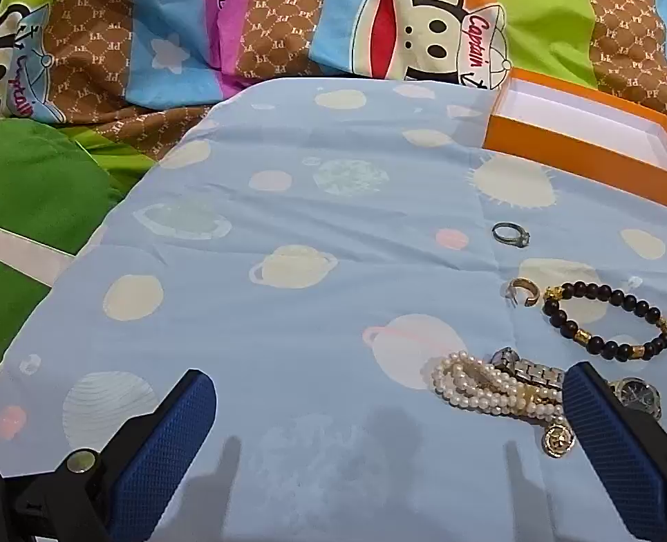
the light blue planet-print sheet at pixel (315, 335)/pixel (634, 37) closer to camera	light blue planet-print sheet at pixel (315, 335)
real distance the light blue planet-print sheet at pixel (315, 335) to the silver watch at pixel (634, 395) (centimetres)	14.8
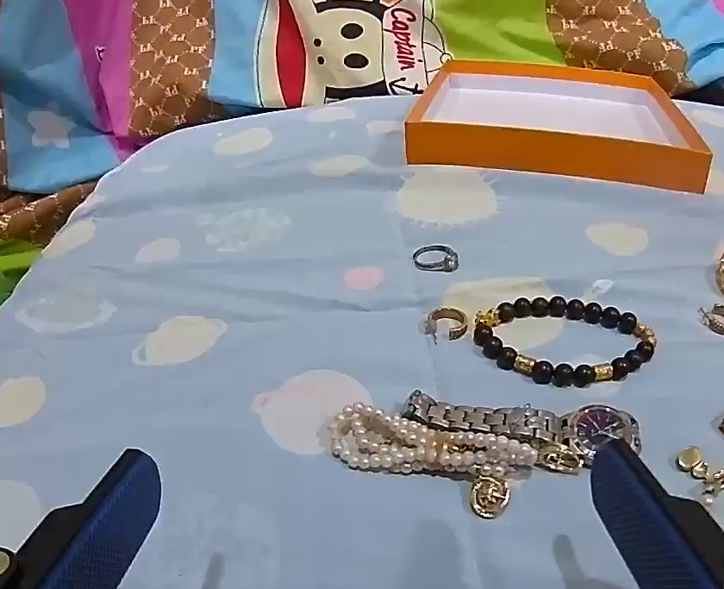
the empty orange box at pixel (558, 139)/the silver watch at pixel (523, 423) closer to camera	silver watch
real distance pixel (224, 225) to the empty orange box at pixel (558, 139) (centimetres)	21.1
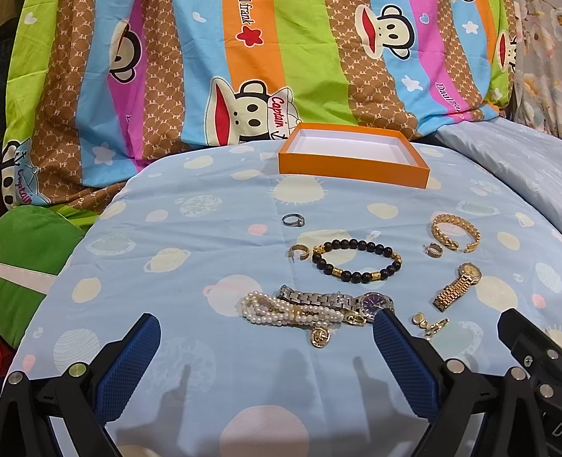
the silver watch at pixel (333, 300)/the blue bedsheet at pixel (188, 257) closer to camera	silver watch
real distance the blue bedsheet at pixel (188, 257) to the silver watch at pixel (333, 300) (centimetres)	13.4
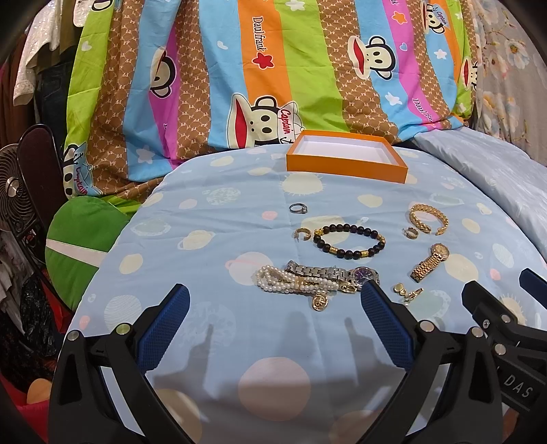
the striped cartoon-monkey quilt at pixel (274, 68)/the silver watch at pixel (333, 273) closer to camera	silver watch
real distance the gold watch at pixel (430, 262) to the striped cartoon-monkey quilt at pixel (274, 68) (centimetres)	62.0
